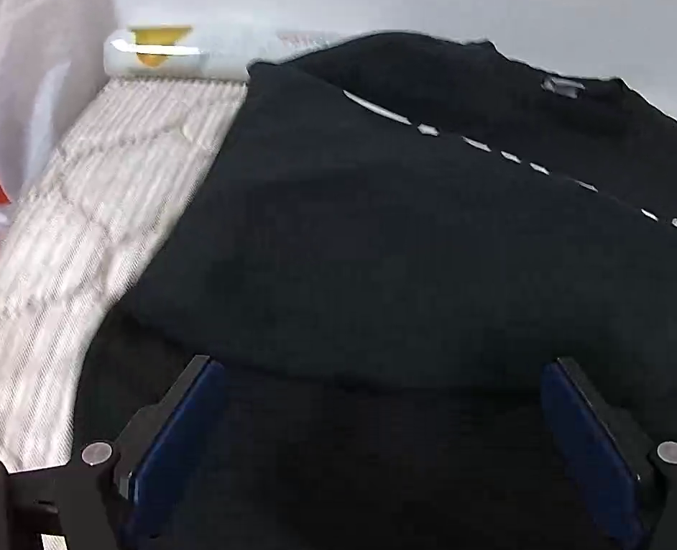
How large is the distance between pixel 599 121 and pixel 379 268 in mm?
286

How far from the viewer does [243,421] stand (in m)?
0.171

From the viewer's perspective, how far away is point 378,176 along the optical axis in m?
0.281

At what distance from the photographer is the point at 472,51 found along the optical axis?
1.117ft

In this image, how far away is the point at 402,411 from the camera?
186mm

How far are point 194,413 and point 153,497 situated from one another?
1.07 inches

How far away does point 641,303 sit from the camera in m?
0.238

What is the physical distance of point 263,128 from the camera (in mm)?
290

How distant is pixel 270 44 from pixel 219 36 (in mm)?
49

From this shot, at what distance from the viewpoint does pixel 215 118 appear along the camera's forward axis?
1.072 ft

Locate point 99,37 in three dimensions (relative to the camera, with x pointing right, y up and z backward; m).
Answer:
(-0.255, 0.234, -0.355)

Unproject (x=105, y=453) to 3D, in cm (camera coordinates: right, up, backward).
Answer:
(-4.7, -3.6, -7.4)

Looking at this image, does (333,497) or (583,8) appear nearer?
(333,497)

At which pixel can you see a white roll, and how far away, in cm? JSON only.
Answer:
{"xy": [174, 54], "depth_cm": 33.6}

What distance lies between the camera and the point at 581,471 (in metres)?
0.081

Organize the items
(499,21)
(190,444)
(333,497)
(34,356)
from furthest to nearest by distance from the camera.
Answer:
(499,21)
(34,356)
(333,497)
(190,444)

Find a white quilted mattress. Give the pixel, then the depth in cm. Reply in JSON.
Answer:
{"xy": [54, 245], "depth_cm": 23.6}

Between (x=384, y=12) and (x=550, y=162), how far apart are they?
0.683ft

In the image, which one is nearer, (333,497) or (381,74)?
(333,497)
